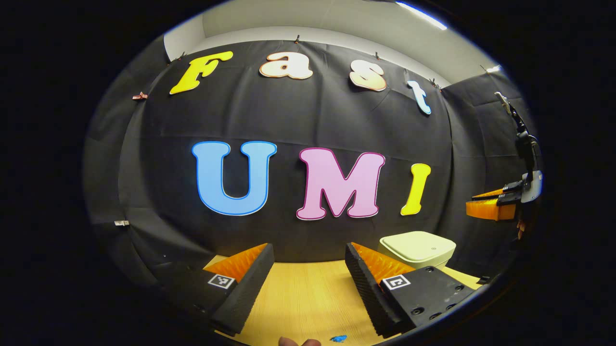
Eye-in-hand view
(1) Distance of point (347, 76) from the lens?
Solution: approximately 59.1 centimeters
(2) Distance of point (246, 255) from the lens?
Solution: approximately 10.7 centimeters
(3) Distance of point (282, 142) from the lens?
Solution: approximately 54.8 centimeters
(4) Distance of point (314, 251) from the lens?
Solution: approximately 61.7 centimeters
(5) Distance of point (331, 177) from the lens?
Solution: approximately 57.8 centimeters
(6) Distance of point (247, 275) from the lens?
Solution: approximately 7.4 centimeters
